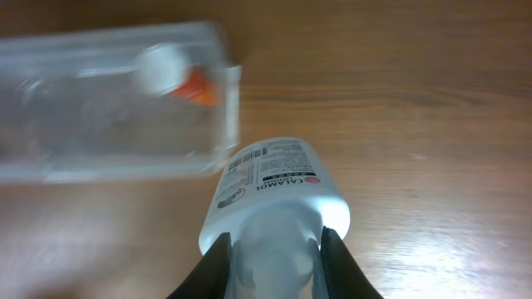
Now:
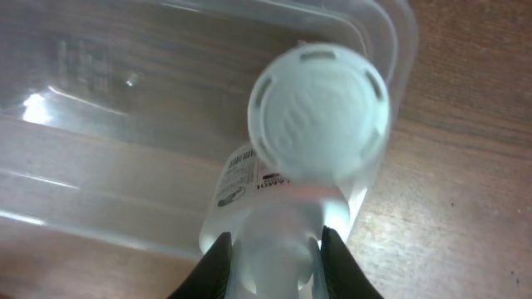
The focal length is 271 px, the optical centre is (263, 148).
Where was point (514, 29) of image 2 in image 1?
[327, 36]
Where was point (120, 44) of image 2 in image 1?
[118, 100]
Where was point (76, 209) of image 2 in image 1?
[99, 218]
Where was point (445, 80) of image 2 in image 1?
[303, 71]
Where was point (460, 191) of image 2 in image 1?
[343, 138]
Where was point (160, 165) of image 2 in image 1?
[150, 170]
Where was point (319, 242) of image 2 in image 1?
on the gripper
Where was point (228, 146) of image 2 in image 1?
[189, 146]
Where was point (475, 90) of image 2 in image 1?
[322, 73]
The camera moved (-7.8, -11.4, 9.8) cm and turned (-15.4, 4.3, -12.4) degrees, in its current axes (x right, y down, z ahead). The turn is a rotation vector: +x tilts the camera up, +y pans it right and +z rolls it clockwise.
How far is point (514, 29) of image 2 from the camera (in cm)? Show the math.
In image 1: (327, 36)
Lens distortion: small
With the camera's turn undone = (327, 36) rotated by (15.4, -4.3, 12.4) degrees = (348, -41)
Disparity in x = 348 − 514 = -166 px
Pixels from centre = 348 − 263 = 85 px
Depth = (focal length × move right − pixels from centre × move ahead) ÷ disparity = (271 × (-7.8) − 85 × 9.8) ÷ (-166) = (-2113.8 − 833) ÷ (-166) = -2946.8 ÷ (-166) = 17.8 cm
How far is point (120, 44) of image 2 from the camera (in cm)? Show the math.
In image 1: (118, 100)
Lens distortion: small
With the camera's turn undone = (118, 100) rotated by (15.4, -4.3, 12.4) degrees = (97, -24)
Disparity in y = -24 − 44 = -68 px
Pixels from centre = -24 − 148 = -172 px
Depth = (focal length × move down − pixels from centre × move ahead) ÷ disparity = (271 × (-11.4) − (-172) × 9.8) ÷ (-68) = (-3089.4 − (-1685.6)) ÷ (-68) = -1403.8 ÷ (-68) = 20.6 cm
